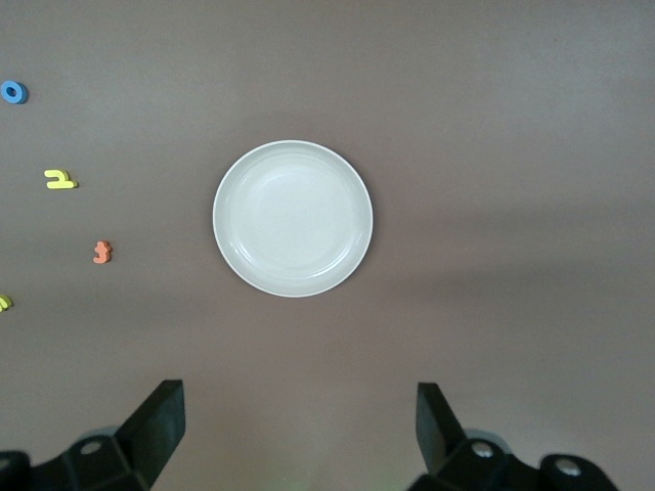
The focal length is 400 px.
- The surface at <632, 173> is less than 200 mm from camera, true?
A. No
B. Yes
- A.
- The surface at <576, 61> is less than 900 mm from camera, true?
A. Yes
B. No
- A.
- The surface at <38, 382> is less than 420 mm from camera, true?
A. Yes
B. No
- B.
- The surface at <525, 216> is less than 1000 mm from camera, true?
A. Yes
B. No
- A.
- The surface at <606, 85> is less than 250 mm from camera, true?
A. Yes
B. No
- B.
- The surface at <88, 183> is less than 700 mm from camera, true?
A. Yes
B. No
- A.
